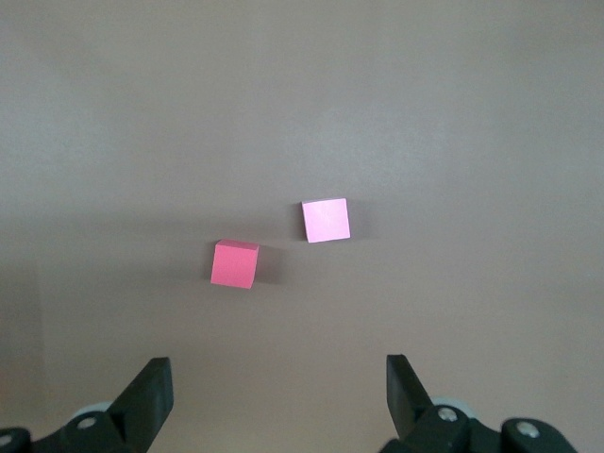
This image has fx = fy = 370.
Q1. To crop away whatever lies beyond the small matte light pink cube at (326, 216), on the side opposite the pink block at (233, 269), which edge of the image would you trim, left or right?
A1. right

Q2. If you listed the objects in the order a Hebrew reader scans a line, which comes first, the small matte light pink cube at (326, 216) or the pink block at (233, 269)?
A2. the small matte light pink cube

